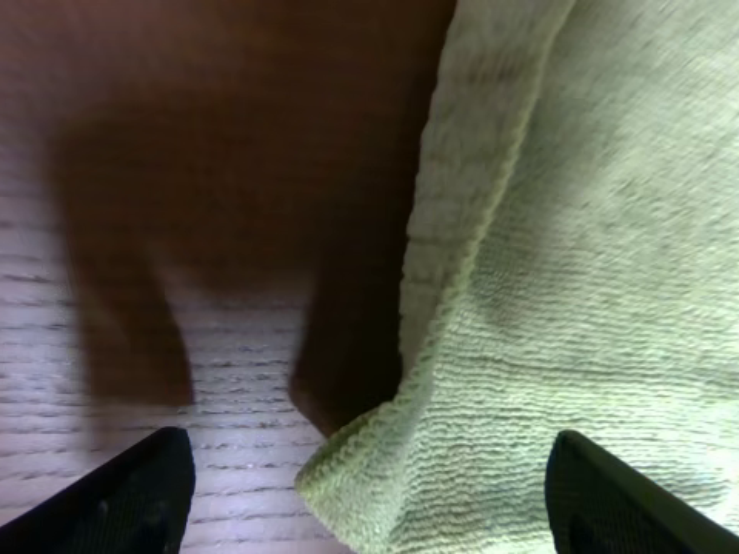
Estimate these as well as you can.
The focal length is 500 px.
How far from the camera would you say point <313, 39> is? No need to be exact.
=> about 9 cm
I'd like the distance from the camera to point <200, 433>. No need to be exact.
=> about 11 cm
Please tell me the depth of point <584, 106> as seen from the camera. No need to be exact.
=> about 11 cm
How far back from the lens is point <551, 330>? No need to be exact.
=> about 12 cm
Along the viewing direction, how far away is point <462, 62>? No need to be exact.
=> about 9 cm
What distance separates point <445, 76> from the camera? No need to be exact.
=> about 10 cm
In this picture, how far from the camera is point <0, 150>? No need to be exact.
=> about 8 cm
